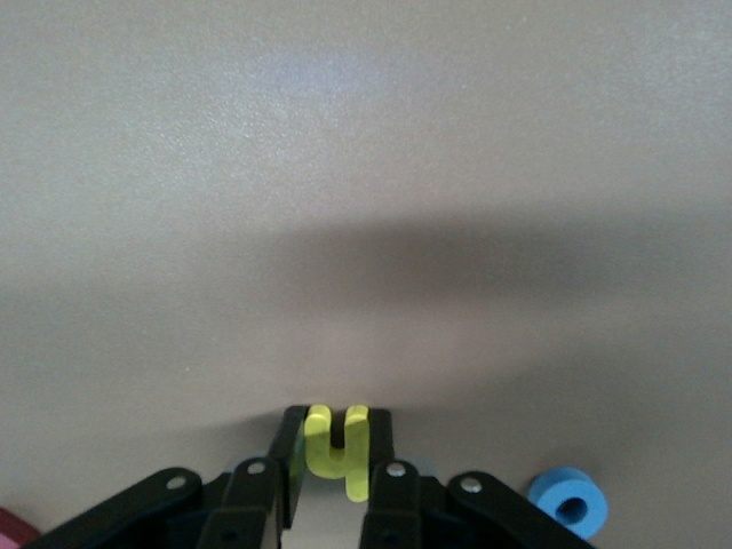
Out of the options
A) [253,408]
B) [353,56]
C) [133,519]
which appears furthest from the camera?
[253,408]

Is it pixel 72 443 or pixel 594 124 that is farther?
pixel 72 443

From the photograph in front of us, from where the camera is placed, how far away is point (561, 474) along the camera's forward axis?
156mm

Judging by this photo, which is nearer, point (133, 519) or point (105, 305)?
point (133, 519)

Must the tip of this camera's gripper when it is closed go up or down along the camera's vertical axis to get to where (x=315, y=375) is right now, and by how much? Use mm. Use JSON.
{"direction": "up", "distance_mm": 25}

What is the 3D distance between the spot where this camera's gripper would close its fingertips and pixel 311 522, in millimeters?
34

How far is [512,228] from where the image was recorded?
144mm

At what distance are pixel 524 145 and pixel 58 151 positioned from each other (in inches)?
5.94

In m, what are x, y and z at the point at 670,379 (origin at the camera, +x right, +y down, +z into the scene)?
(0.105, 0.036, 0.152)

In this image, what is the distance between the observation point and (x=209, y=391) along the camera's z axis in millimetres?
157

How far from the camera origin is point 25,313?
0.153 metres

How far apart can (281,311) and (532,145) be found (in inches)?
3.86

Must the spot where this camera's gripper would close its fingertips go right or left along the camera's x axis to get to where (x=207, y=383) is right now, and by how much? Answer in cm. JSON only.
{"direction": "left", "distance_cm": 4.6}

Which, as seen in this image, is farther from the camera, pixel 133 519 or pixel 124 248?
pixel 124 248

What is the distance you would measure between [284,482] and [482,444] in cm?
7.3

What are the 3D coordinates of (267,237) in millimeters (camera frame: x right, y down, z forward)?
(-34, -13, 147)

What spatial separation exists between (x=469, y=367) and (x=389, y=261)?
4.6 cm

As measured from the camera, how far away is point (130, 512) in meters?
0.099

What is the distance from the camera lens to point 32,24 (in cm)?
13.7

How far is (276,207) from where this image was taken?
14.5 cm

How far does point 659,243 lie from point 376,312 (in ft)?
0.314

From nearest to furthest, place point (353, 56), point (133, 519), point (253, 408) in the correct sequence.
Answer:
point (133, 519), point (353, 56), point (253, 408)

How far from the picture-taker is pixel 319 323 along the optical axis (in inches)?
5.96

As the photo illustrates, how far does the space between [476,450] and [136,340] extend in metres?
0.126

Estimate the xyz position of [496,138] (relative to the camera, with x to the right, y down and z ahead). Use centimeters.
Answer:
(4.1, -4.4, 14.0)

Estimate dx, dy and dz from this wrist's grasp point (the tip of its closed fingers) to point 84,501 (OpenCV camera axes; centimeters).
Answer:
(-9.7, 2.5, 0.2)

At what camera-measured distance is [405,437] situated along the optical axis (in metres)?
0.158
